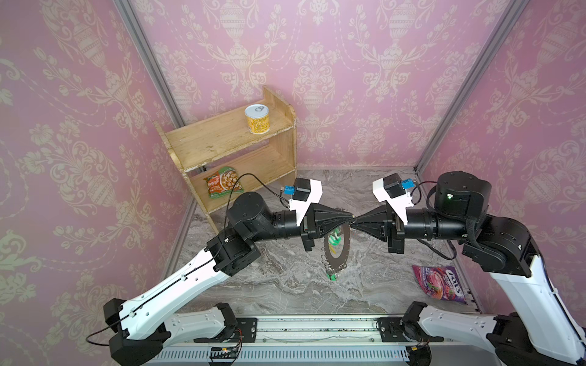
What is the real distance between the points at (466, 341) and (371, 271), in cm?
36.6
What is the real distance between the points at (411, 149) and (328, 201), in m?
0.526
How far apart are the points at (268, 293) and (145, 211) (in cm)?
54.1
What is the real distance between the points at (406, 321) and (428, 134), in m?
0.851
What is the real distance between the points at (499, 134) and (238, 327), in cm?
110.1
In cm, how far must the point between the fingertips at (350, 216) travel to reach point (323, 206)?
5.8
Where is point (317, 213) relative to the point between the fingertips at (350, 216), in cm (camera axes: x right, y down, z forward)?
-6.9, -0.8, -2.0
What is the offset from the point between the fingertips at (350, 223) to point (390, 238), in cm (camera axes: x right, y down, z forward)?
7.0, 2.5, -3.7
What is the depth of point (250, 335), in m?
0.735
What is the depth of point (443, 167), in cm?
107.3
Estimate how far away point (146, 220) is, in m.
0.834
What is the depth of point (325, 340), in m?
0.729
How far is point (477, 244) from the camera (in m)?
0.353
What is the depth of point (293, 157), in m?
0.898
